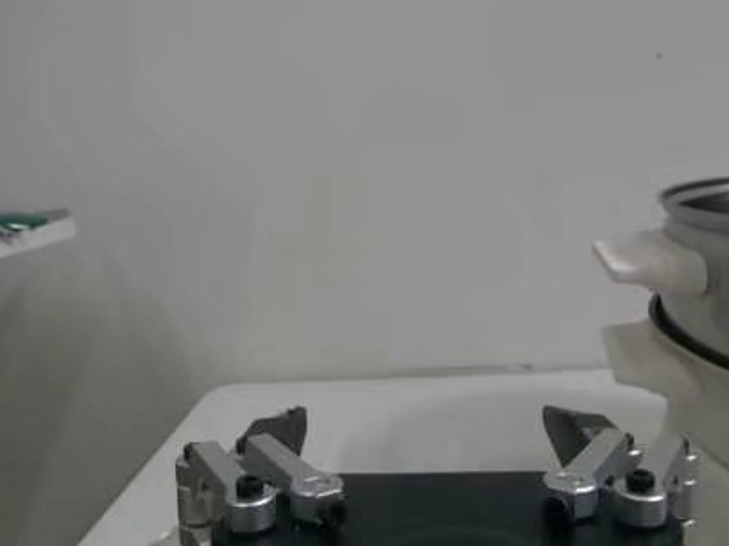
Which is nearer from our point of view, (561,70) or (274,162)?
(561,70)

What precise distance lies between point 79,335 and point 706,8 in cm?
75.9

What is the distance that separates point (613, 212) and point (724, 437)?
0.373 m

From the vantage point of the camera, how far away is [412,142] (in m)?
0.616

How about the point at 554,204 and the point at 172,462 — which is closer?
the point at 172,462

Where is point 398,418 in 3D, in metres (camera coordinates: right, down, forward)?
(0.033, 0.139, 0.564)

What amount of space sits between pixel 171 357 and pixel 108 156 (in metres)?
0.236

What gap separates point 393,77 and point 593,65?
200mm

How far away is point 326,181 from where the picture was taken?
635mm

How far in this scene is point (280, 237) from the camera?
25.78 inches

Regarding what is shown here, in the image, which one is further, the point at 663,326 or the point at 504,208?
the point at 504,208

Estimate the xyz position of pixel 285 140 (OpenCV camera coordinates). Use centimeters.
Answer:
(-8.2, -14.0, 63.1)

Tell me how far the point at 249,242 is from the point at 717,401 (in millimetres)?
496

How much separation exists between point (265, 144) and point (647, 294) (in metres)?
0.438

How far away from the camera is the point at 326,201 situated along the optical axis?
0.640m

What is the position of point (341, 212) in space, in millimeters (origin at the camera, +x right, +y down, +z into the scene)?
(-24, -65, 641)

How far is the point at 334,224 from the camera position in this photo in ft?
2.115

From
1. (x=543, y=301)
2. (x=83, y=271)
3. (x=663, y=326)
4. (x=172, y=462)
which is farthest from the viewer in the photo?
(x=83, y=271)

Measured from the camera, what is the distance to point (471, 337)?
0.653 meters

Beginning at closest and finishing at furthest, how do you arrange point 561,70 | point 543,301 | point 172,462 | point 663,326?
point 663,326 < point 172,462 < point 561,70 < point 543,301

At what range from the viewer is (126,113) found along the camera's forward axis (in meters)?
0.645

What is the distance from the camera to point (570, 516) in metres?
0.156

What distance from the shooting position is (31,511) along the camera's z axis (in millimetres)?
774
